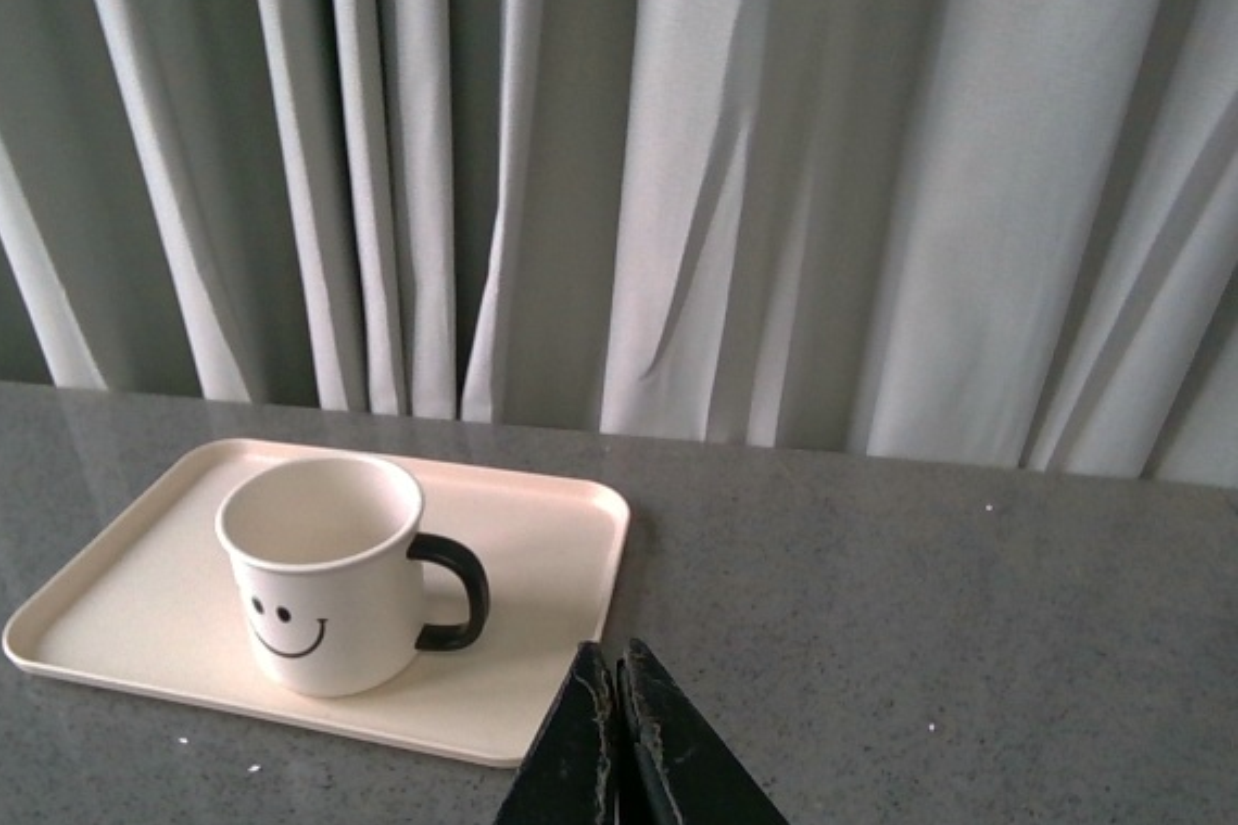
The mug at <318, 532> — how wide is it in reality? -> Close to 0.095 m.
